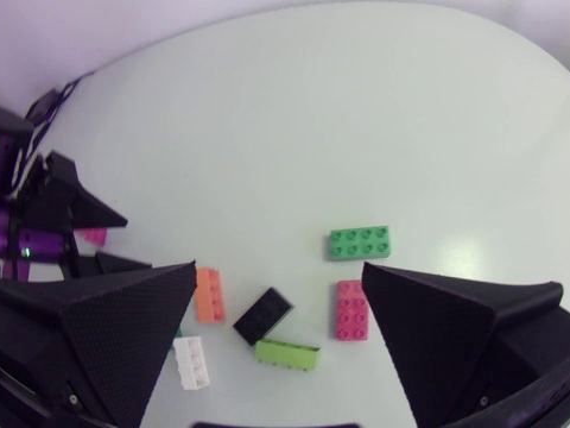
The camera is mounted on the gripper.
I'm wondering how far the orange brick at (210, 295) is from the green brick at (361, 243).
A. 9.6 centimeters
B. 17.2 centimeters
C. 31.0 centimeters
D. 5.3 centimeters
B. 17.2 centimeters

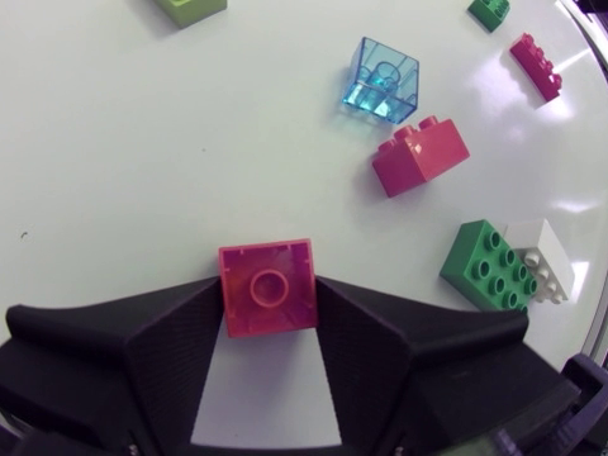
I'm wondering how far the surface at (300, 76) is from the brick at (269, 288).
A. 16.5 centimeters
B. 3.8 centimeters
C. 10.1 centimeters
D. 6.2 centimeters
C. 10.1 centimeters

